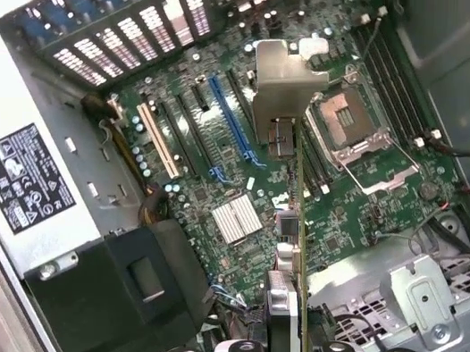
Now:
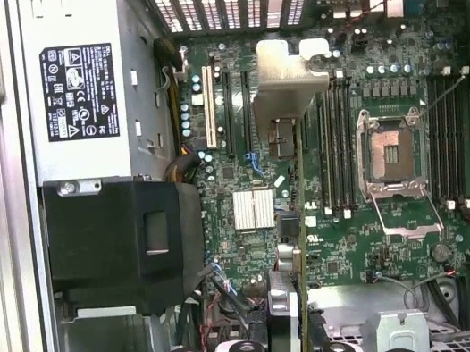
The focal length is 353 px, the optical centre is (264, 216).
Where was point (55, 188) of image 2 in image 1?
[37, 274]
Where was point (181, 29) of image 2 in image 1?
[104, 80]
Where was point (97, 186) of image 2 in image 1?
[74, 258]
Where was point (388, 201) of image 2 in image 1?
[360, 162]
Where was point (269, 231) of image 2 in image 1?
[260, 234]
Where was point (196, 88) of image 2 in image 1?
[139, 128]
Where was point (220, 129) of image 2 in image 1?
[176, 157]
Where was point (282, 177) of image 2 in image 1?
[252, 178]
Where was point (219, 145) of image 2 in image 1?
[181, 172]
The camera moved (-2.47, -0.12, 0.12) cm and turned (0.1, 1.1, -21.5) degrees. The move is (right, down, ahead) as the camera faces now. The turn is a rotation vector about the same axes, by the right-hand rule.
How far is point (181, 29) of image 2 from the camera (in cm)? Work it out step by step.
Match in image 1: (104, 80)
Lens distortion: small
Corrected for the turn = (104, 80) rotated by (-0.1, -1.1, 21.5) degrees = (158, 29)
Shift in x = 158 - 181 = -23 px
Pixels from centre = 158 - 264 = -106 px
Depth = (focal length × move right - pixels from centre × move ahead) / shift = (353 × (-2.47) - (-106) × 0.12) / (-23) = (-871.91 - (-12.72)) / (-23) = -859.19 / (-23) = 37.4 cm
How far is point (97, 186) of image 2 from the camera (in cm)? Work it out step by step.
Match in image 1: (74, 258)
Lens distortion: small
Corrected for the turn = (74, 258) rotated by (-0.1, -1.1, 21.5) degrees = (63, 184)
Shift in x = 63 - 97 = -34 px
Pixels from centre = 63 - 264 = -201 px
Depth = (focal length × move right - pixels from centre × move ahead) / shift = (353 × (-2.47) - (-201) × 0.12) / (-34) = (-871.91 - (-24.12)) / (-34) = -847.79 / (-34) = 24.9 cm
